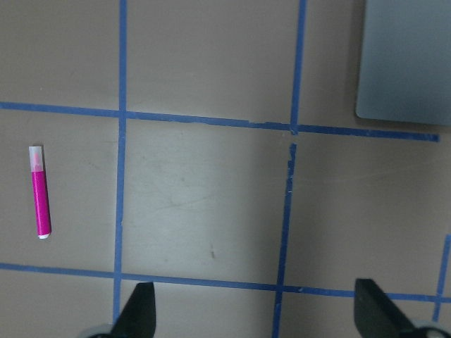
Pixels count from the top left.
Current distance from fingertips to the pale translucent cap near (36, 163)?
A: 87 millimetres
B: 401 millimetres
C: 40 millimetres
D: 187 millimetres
B: 401 millimetres

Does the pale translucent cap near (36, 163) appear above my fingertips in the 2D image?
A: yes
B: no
A: yes

